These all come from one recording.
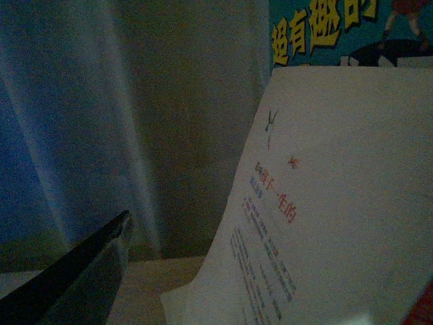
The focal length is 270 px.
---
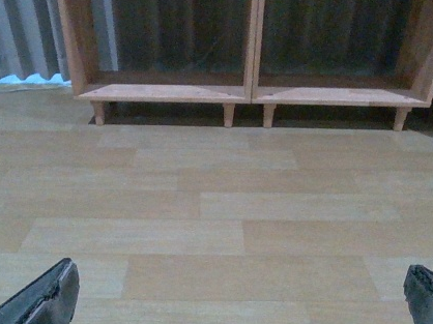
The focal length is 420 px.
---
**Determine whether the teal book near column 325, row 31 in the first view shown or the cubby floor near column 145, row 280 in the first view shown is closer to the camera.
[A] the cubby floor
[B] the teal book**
[B]

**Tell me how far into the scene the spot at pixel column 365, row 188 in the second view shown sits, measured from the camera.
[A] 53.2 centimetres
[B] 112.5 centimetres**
[B]

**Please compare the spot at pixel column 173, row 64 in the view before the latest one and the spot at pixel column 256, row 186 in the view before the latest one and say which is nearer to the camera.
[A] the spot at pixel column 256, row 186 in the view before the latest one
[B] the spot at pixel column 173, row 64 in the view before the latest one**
[A]

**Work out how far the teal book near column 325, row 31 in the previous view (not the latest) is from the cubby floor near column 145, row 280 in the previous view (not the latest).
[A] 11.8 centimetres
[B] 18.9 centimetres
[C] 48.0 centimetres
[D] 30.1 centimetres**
[D]

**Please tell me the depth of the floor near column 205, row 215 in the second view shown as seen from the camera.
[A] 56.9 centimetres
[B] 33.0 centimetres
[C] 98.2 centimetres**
[C]

